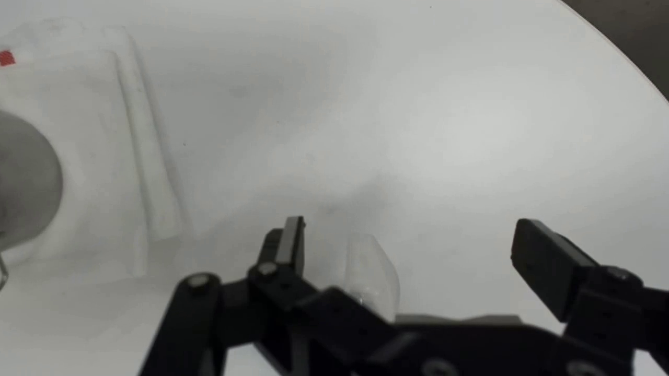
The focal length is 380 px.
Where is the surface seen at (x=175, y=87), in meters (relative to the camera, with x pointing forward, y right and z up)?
(0.257, -0.106, 0.068)

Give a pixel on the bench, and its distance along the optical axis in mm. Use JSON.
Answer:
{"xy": [470, 130], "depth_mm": 267}

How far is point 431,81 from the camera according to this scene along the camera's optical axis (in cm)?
26.5

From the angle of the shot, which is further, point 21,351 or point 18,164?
point 21,351

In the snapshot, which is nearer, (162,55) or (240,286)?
(240,286)

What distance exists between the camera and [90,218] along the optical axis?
0.820ft

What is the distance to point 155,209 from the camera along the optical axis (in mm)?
255

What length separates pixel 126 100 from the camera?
25.1 centimetres

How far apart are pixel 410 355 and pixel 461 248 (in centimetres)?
20.8

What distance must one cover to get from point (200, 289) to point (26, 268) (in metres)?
0.222

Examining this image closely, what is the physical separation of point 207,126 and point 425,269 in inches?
7.07

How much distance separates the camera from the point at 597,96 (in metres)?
0.272

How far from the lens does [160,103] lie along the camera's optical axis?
0.842 ft

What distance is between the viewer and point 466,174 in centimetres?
26.8

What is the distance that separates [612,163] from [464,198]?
110mm

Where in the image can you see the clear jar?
(370,274)

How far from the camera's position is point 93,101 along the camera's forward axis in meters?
0.247

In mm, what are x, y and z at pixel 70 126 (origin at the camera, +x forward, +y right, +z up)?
(247, -169, 41)
